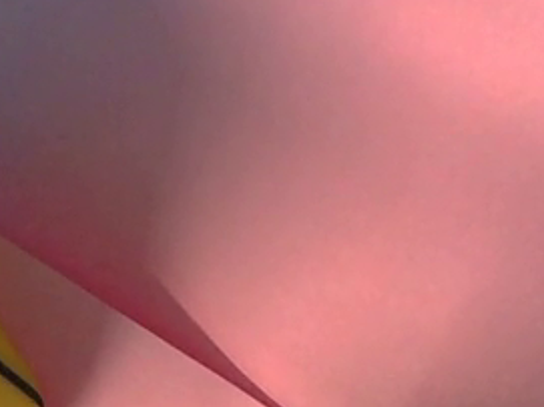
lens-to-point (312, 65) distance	9.6 centimetres
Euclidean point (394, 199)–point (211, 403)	3.3 centimetres
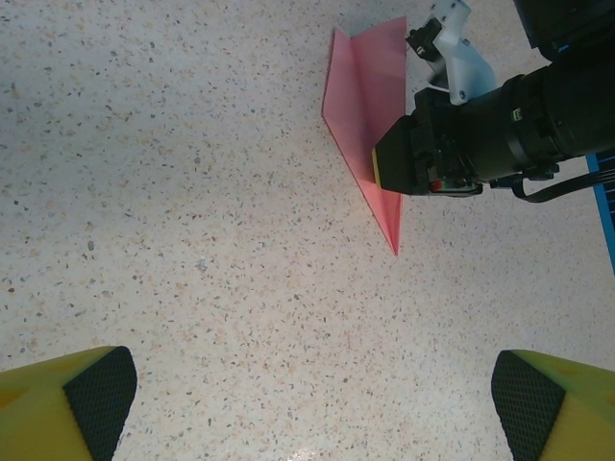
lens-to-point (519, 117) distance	21.5 centimetres
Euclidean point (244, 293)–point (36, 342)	11.6 centimetres
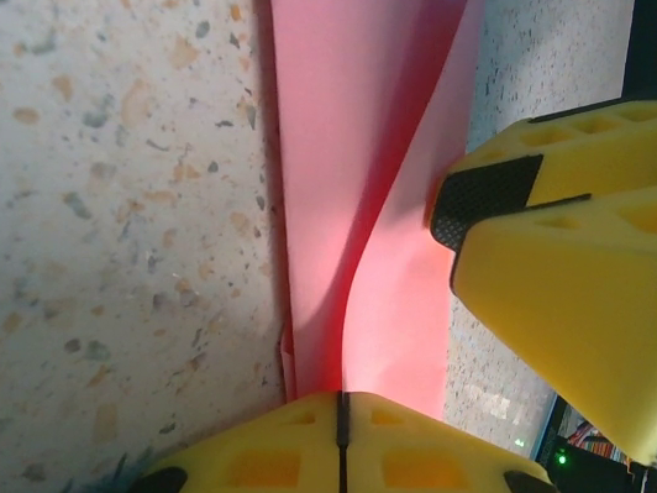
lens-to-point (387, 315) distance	10.7 centimetres
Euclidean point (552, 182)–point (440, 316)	4.3 centimetres
